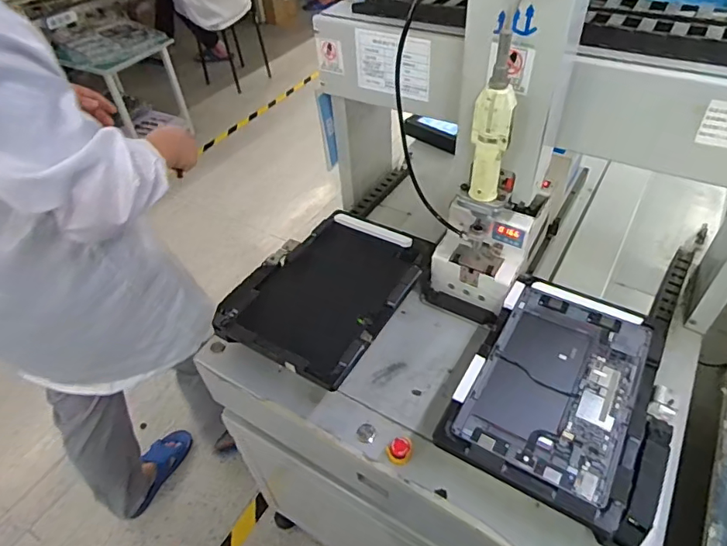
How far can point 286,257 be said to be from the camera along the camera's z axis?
755mm

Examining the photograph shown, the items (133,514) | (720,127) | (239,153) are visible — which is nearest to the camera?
(720,127)

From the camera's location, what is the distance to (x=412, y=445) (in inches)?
24.17

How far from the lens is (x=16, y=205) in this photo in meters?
0.53

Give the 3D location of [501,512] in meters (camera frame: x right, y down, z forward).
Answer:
(0.157, 0.274, 0.559)

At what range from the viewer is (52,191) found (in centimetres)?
53.1

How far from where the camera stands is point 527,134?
0.57 meters

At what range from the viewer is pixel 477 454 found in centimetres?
52.3

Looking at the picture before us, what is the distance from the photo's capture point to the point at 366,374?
69.5 centimetres

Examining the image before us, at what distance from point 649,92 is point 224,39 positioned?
2.55m

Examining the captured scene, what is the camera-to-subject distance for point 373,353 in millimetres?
720

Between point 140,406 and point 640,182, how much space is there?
1.33 meters

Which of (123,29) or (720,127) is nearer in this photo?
(720,127)

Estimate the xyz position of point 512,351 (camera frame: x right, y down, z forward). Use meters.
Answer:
(0.188, 0.099, 0.615)

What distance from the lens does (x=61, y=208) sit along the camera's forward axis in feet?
1.80

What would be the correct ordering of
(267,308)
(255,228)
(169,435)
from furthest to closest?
1. (255,228)
2. (169,435)
3. (267,308)

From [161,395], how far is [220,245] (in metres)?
0.57

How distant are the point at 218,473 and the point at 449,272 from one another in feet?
2.81

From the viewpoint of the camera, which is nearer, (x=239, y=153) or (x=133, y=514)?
(x=133, y=514)

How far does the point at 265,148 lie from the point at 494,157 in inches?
74.00

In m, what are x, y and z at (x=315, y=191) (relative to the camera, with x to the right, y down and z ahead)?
(-0.199, -0.335, 2.004)

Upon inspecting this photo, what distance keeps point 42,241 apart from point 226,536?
2.742 ft

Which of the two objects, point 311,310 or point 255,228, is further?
point 255,228
